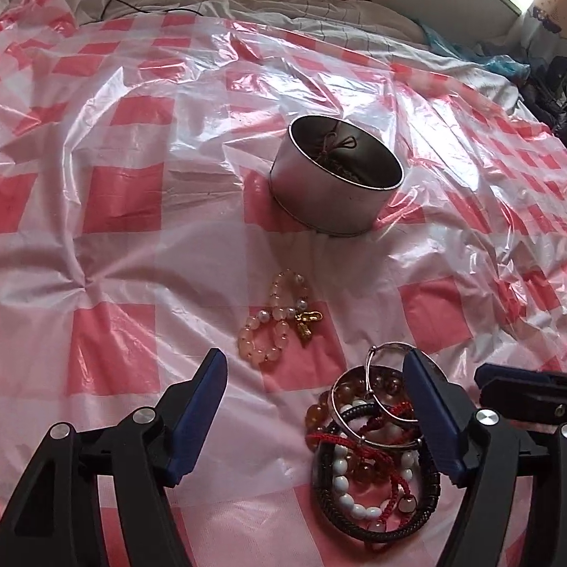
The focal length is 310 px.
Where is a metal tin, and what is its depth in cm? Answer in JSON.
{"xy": [335, 186], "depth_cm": 20.4}
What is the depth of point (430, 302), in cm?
22.9
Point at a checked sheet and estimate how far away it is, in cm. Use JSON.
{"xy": [111, 196], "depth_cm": 17.8}
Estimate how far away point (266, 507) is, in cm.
11.8
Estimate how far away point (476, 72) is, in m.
0.715
